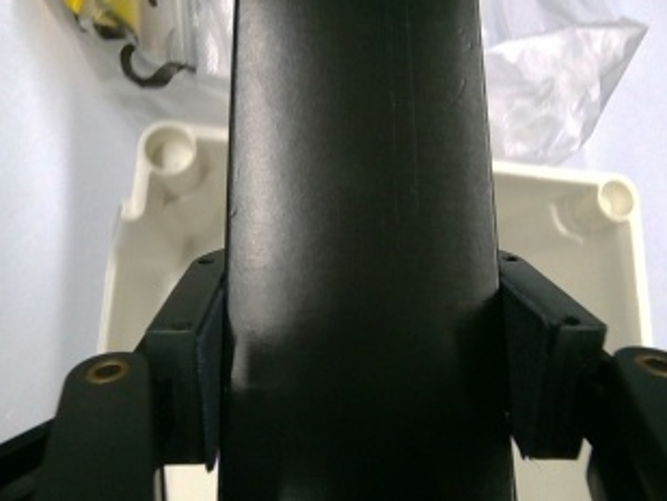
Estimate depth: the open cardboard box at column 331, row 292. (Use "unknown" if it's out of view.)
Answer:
unknown
At which pixel can you see a cylinder, and how far away, in cm? (Use "unknown" if it's out of view.)
Answer:
column 355, row 206, 8 cm
If I'm looking through this camera, how far away is the white box at column 579, row 219? (Use "unknown" if it's out of view.)
Answer:
Roughly 20 cm.
How far back from the lens is the spot at pixel column 504, row 461?
Answer:
The spot at pixel column 504, row 461 sits about 8 cm away.
